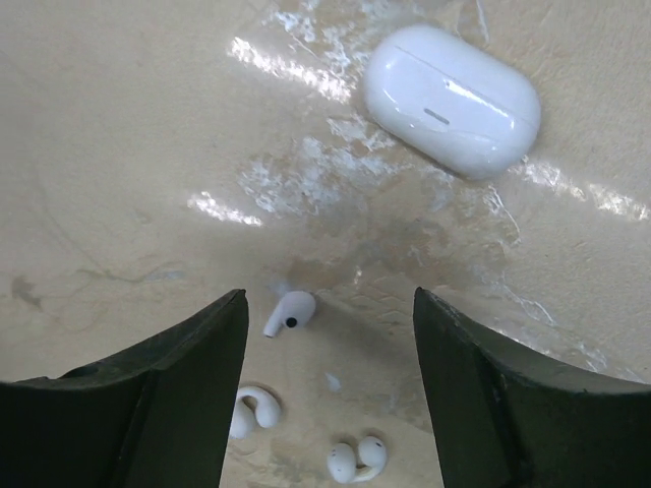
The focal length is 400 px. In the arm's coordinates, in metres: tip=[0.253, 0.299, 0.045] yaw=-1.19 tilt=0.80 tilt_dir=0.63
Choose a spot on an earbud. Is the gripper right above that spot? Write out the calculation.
Earbud: pixel (295, 309)
Where the gripper would land: (348, 282)
Error right in the picture ≈ -0.025 m
Error up in the picture ≈ -0.014 m
Picture right, in the arm's axes = (cos(yaw), sin(yaw)) = (cos(-1.19), sin(-1.19)) = (0.372, -0.928)
Picture up, in the arm's axes = (-sin(yaw), cos(yaw)) = (0.928, 0.372)
Move = error right × picture right + error up × picture up = -0.025 × (0.372, -0.928) + (-0.014) × (0.928, 0.372) = (-0.022, 0.018) m
Goal = tip + move = (0.253, 0.299) + (-0.022, 0.018) = (0.231, 0.317) m
Length of the move = √((-0.022)² + 0.018²) = 0.028 m
Lined up (within 0.02 m)? 0.028 ≥ 0.02, so no
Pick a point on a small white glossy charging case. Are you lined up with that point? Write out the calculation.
Small white glossy charging case: pixel (437, 92)
Where the gripper would land: (348, 282)
Error right in the picture ≈ 0.037 m
Error up in the picture ≈ 0.074 m
Picture right, in the arm's axes = (cos(yaw), sin(yaw)) = (cos(-1.19), sin(-1.19)) = (0.372, -0.928)
Picture up, in the arm's axes = (-sin(yaw), cos(yaw)) = (0.928, 0.372)
Move = error right × picture right + error up × picture up = 0.037 × (0.372, -0.928) + 0.074 × (0.928, 0.372) = (0.082, -0.007) m
Goal = tip + move = (0.253, 0.299) + (0.082, -0.007) = (0.335, 0.292) m
Length of the move = √(0.082² + (-0.007)²) = 0.082 m
Lined up (within 0.02 m)? 0.082 ≥ 0.02, so no
